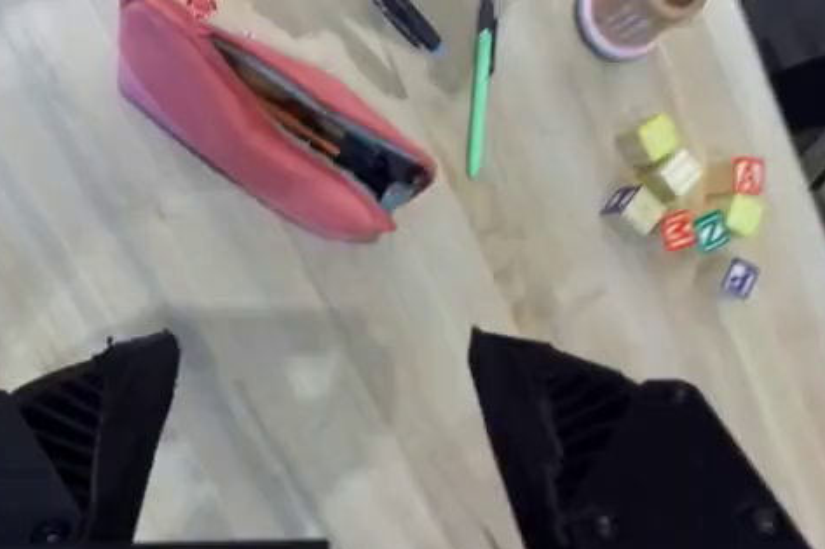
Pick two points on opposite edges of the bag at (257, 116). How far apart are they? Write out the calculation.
True size ≈ 9.0 cm
Opposite edges: (218, 170), (299, 60)
Size in pixels = √((299 - 218)² + (170 - 60)²) = 137 px
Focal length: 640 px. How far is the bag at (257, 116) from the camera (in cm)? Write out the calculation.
Depth = focal length · true size / size in pixels = 640 · 9.0 / 137 = 42.0 cm
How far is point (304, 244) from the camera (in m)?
0.489
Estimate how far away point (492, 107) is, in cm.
51.4
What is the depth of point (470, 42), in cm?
50.6
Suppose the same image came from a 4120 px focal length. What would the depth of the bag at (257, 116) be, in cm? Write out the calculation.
Depth = focal length · true size / size in pixels = 4120 · 9.0 / 137 = 270.7 cm
